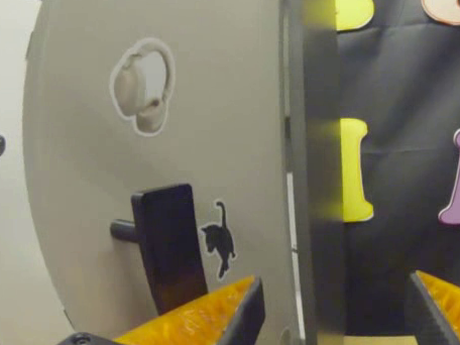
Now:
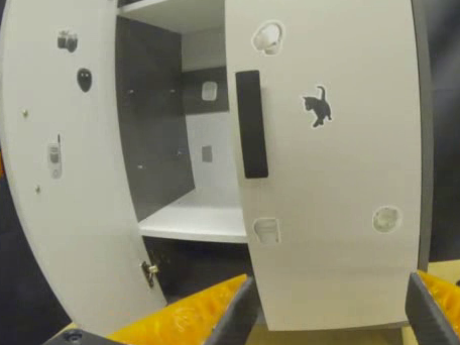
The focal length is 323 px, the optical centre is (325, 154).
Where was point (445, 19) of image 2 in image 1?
[425, 64]
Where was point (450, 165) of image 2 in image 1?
[421, 238]
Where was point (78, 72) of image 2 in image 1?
out of view
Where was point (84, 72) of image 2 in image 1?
out of view
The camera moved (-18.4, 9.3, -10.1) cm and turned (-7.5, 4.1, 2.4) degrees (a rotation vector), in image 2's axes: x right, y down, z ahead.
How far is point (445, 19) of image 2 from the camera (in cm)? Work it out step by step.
Same point in image 1: (425, 64)
Lens distortion: too large to triangulate
Estimated depth ≈ 89.7 cm
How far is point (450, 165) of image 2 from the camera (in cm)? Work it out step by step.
Same point in image 1: (421, 238)
Lens distortion: too large to triangulate
Estimated depth ≈ 98.1 cm
